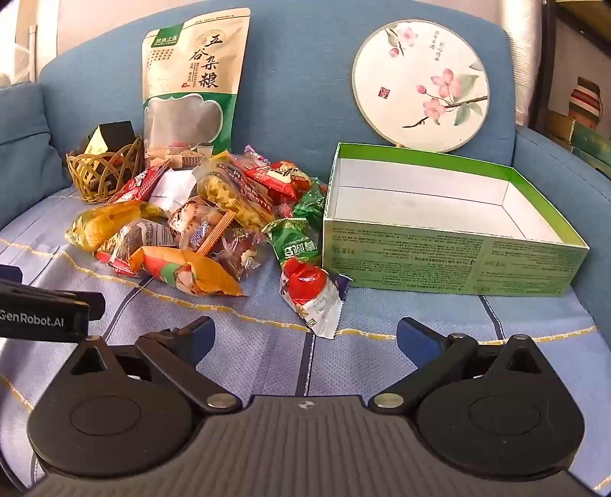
**Question:** Would you say pixel (397, 256) lies more than 10 cm from where the camera is? Answer yes or no.
**Answer:** Yes.

**Question:** Say the depth of the tall grain pouch seen at (191, 80).
**Answer:** 32.4 cm.

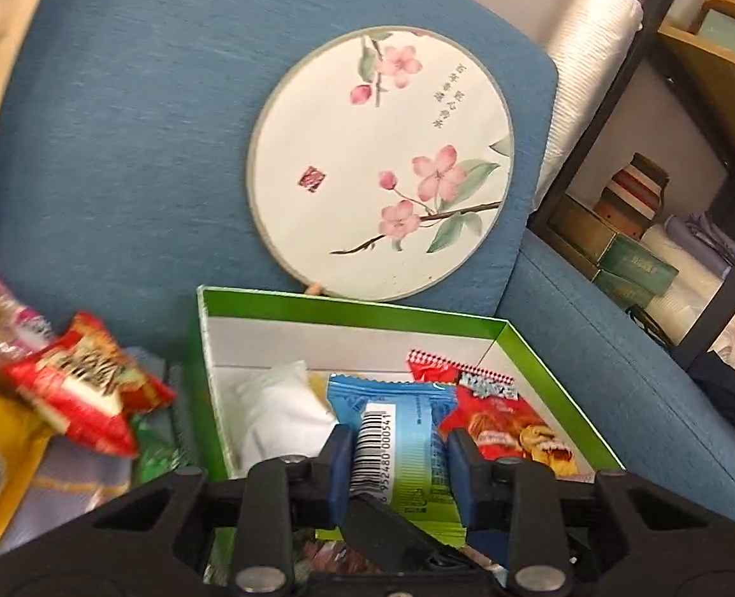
**Question:** Would you say the blue fabric sofa seen at (132, 115) lies more than 13 cm from where the camera is? Answer yes or no.
**Answer:** Yes.

**Question:** Say the depth of the round paper fan seen at (381, 165).
**Answer:** 31.5 cm.

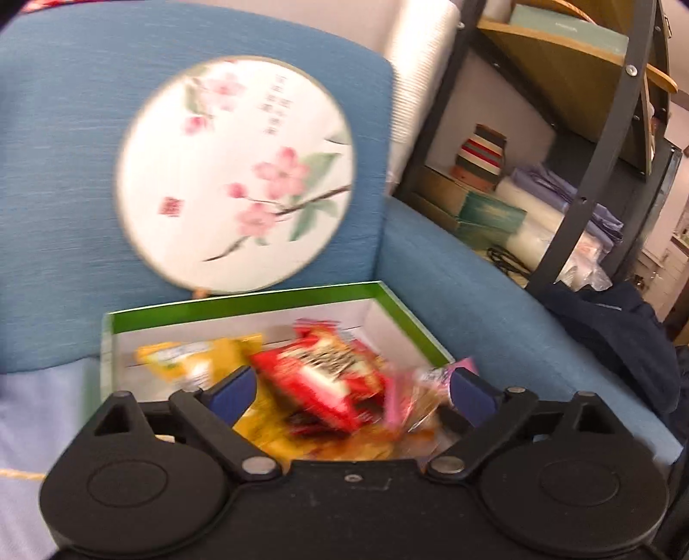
**Question:** Would you say the dark garment seen at (624, 327) lies more than 11 cm from where the camera is? Answer yes or no.
**Answer:** Yes.

**Question:** Say the depth of the green-rimmed box seen at (241, 301).
**Answer:** 27.3 cm.

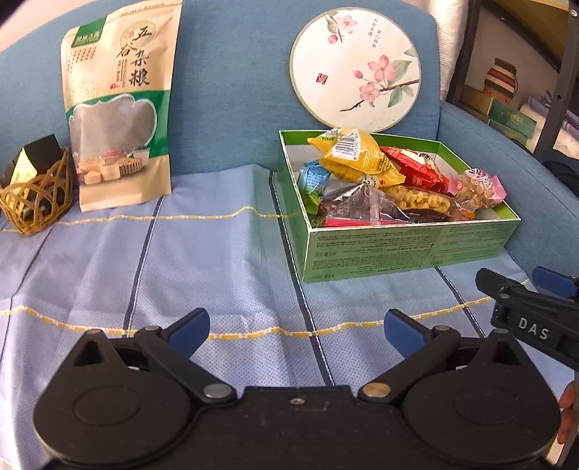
**Question:** Would you say the blue packet seen at (312, 177) lies more than 60 cm from where the camera is? Answer yes or no.
**Answer:** No.

**Question:** Say the depth of the tall grain pouch seen at (119, 108).
**Answer:** 24.4 cm.

